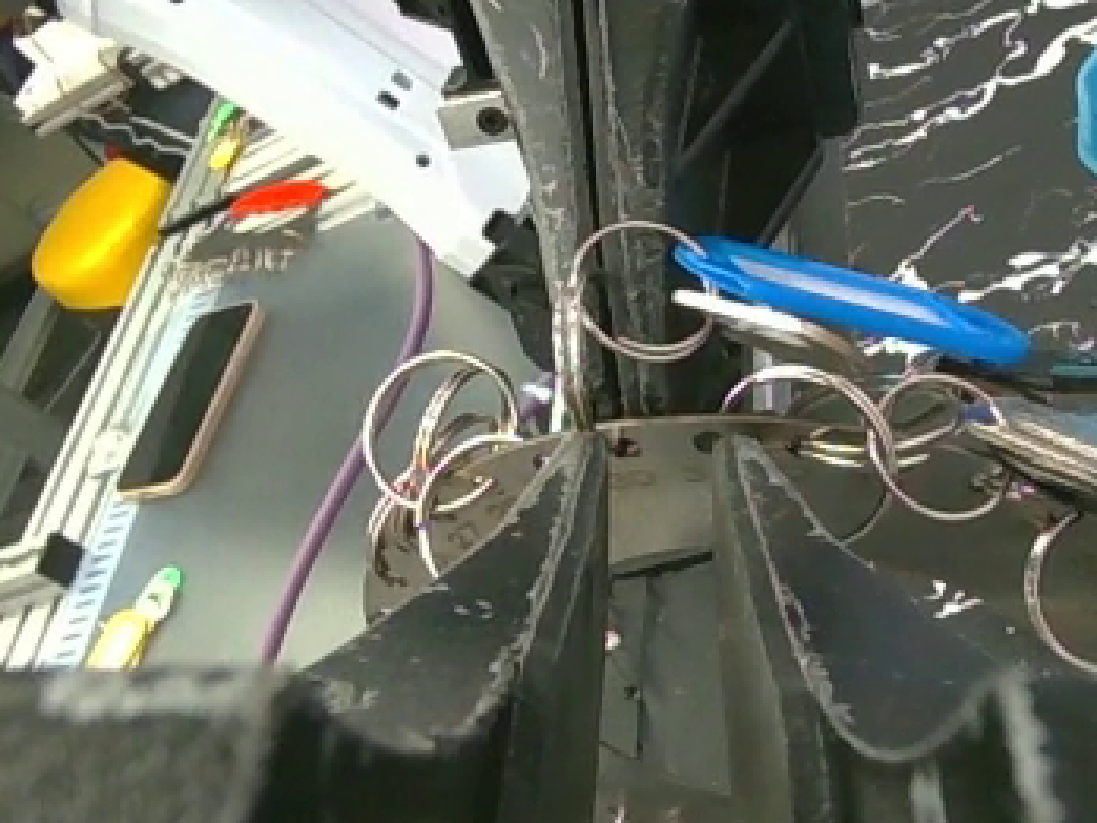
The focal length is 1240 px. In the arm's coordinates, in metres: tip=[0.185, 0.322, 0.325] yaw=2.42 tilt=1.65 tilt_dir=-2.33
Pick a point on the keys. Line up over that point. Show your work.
Keys: pixel (1085, 446)
Going straight down, the gripper lands: below the picture
Error right in the picture ≈ 0.045 m
Error up in the picture ≈ 0.001 m
Picture right, in the arm's axes = (cos(yaw), sin(yaw)) = (cos(2.42), sin(2.42)) = (-0.751, 0.661)
Picture up, in the arm's axes = (-sin(yaw), cos(yaw)) = (-0.661, -0.751)
Move = error right · picture right + error up · picture up = 0.045 · (-0.751, 0.661) + 0.001 · (-0.661, -0.751) = (-0.034, 0.029) m
New position = tip + move = (0.185, 0.322) + (-0.034, 0.029) = (0.151, 0.351) m
Distance to move = √((-0.034)² + 0.029²) = 0.045 m
Lined up already (within 0.02 m)? 0.045 ≥ 0.02, so no
